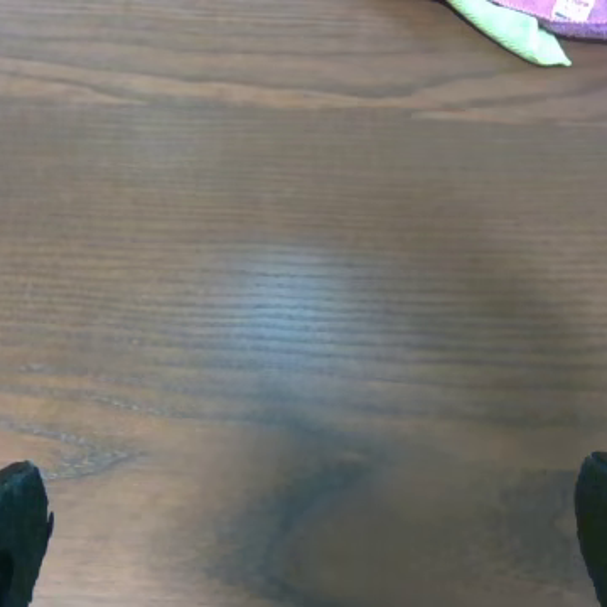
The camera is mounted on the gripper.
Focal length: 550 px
Operator: Checking alignment with the cloth located at (511, 27): does the arm go left or right?
A: left
B: right
Robot: B
Operator: Still short of the cloth located at (511, 27) after the jaws advance 210 mm straight ahead?
A: Yes
B: No
Robot: A
Operator: For pointing straight at the cloth located at (511, 27), is the needed shift up or down in the camera frame?
A: up
B: down
Robot: A
